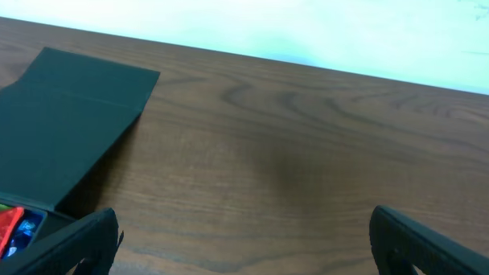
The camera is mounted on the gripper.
The gripper is, relative to the lid at x=59, y=116 in this image, on the right.
In this shot, the vertical image direction of the lid at x=59, y=116 with respect to the red snack packet at x=2, y=220 is up.
Looking at the red snack packet at x=2, y=220, you'd find the gripper off to the right in this shot.
